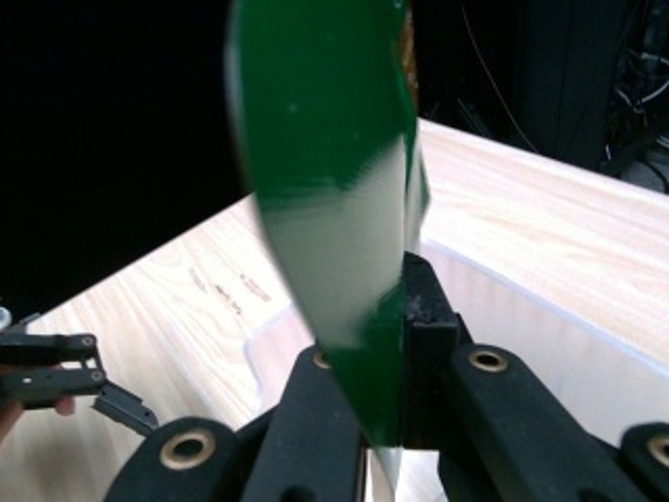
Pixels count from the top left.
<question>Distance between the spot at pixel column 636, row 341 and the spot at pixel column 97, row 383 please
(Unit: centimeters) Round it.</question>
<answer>34 centimeters.</answer>
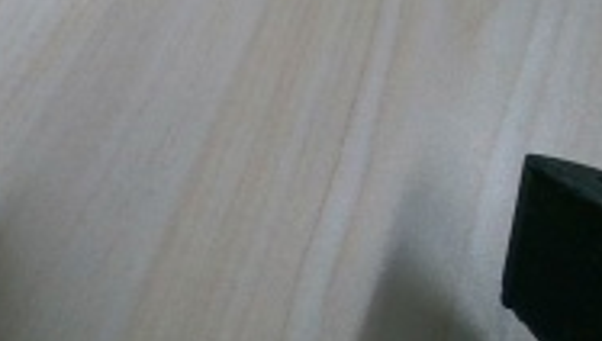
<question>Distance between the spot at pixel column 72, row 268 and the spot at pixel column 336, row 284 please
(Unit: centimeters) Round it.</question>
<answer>4 centimeters.</answer>
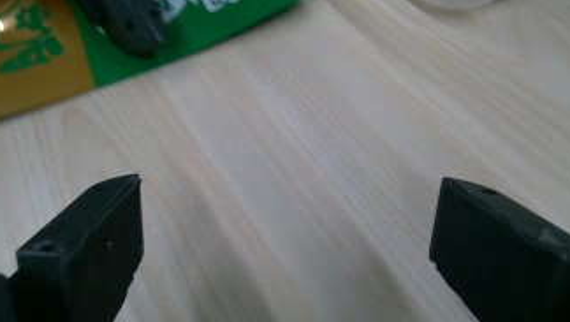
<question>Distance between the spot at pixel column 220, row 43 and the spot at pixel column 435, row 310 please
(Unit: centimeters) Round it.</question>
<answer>13 centimeters.</answer>
